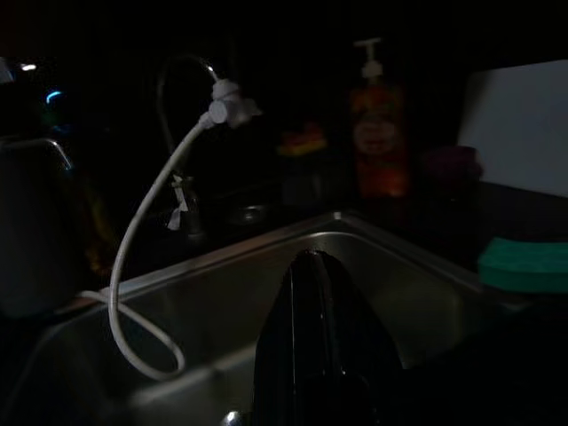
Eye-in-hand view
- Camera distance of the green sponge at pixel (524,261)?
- 35.3 centimeters.
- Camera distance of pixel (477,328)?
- 39.4 centimeters.
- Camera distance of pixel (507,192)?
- 57.9 centimeters.
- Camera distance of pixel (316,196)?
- 69.5 centimeters.
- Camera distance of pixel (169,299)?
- 58.6 centimeters.
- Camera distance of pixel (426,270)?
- 47.2 centimeters.
